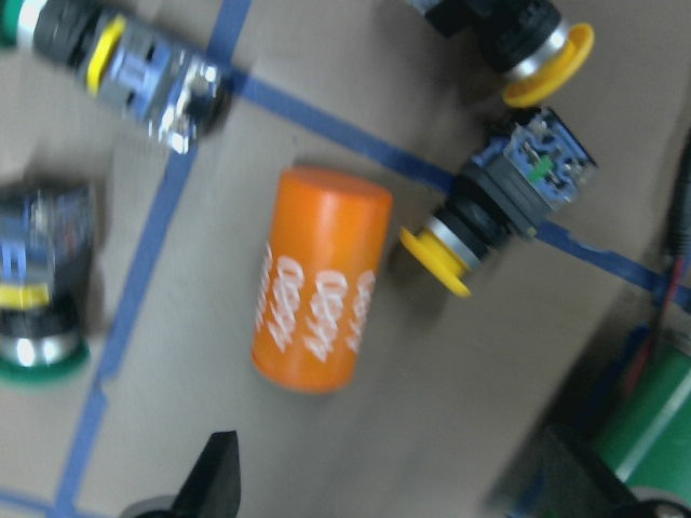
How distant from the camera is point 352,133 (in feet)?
0.712

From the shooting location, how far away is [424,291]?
245 mm

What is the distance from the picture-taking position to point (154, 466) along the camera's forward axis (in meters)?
0.264

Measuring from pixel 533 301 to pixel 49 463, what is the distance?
26.1cm

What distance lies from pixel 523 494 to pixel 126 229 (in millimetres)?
258

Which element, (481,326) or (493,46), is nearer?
(493,46)

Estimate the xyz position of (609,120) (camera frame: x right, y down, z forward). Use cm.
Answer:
(11.7, -6.3, 22.5)

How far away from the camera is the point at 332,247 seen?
0.187 m

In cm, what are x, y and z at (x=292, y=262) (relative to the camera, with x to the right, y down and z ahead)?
(-2.1, 0.1, 19.0)

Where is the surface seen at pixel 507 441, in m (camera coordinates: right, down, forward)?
(0.088, 0.100, 0.276)

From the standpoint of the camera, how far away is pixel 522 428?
274mm

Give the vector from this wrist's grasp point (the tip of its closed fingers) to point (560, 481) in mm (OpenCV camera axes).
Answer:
(44, 2, -26)

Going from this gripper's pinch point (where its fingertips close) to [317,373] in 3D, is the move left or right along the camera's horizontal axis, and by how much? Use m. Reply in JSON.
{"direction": "left", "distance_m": 0.025}

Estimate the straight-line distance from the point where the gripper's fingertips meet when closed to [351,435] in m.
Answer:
0.114

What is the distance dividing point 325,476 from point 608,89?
0.238 meters

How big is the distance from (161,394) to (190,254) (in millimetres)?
76

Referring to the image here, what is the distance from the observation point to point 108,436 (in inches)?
10.06

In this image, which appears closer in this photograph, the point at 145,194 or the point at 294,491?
the point at 145,194

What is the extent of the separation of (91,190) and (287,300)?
0.100 meters

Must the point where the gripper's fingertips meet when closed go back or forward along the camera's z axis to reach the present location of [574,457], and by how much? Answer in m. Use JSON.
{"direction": "back", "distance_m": 0.035}

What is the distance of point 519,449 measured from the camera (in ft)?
0.914

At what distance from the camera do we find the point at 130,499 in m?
0.269

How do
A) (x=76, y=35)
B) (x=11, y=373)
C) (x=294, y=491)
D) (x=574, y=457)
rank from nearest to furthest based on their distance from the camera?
(x=574, y=457)
(x=76, y=35)
(x=11, y=373)
(x=294, y=491)

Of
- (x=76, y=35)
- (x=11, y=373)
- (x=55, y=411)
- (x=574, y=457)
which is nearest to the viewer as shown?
(x=574, y=457)

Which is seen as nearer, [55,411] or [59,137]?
[59,137]

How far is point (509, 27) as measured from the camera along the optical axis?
0.590ft

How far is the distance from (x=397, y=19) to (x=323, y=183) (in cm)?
7.6
